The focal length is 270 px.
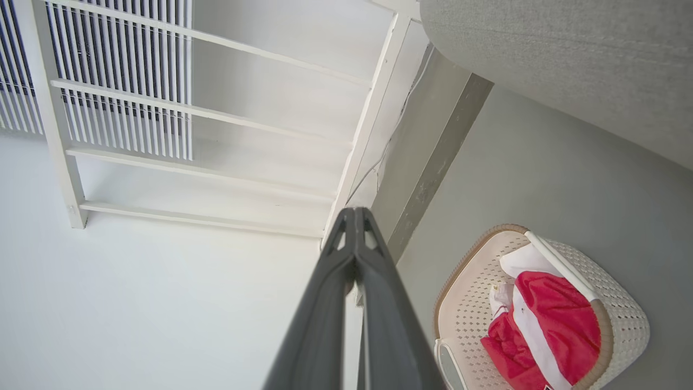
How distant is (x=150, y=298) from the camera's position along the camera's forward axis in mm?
842

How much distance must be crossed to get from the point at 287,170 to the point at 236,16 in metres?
0.543

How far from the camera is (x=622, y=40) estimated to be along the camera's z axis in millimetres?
130

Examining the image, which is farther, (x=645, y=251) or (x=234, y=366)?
(x=234, y=366)

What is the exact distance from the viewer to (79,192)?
2.533 feet

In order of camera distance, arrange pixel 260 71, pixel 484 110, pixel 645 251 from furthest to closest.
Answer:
pixel 260 71, pixel 484 110, pixel 645 251

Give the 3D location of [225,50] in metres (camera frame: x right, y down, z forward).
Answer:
(-0.386, -0.445, 0.827)

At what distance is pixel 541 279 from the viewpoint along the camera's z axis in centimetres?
34.3

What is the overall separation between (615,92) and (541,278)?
0.912 feet

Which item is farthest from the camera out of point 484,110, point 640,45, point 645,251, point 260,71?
point 260,71

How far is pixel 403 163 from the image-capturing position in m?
0.885

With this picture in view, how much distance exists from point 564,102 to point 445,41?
7.35 inches

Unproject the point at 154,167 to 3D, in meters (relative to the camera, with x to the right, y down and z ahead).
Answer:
(-0.568, -0.072, 0.765)

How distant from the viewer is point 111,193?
0.856 m

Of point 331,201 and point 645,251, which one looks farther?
point 331,201

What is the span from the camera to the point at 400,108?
1001mm

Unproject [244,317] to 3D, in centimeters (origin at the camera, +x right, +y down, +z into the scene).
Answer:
(-36.5, 44.6, 92.8)

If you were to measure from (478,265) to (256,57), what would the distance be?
0.864 metres

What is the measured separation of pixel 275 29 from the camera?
32.58 inches

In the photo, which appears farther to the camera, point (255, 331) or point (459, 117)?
point (255, 331)

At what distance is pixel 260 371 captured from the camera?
2.924ft

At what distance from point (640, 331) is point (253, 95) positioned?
104.0 centimetres

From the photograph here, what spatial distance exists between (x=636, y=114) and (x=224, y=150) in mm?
1079
